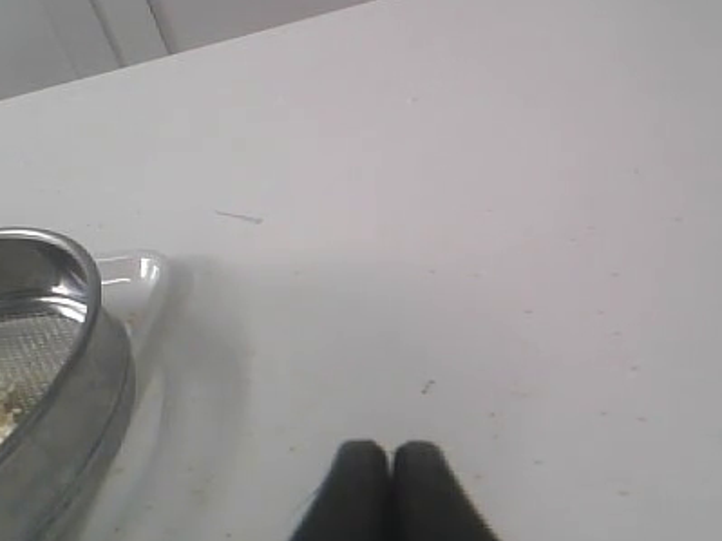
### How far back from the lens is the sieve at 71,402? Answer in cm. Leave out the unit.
31.7

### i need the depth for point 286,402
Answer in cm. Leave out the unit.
36.9

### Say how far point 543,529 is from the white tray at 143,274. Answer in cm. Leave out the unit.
25.0

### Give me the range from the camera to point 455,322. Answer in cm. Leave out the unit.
38.2

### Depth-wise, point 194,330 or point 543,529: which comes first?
point 543,529

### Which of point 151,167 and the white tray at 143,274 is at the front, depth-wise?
white tray at 143,274

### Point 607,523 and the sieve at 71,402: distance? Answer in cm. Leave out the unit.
18.7

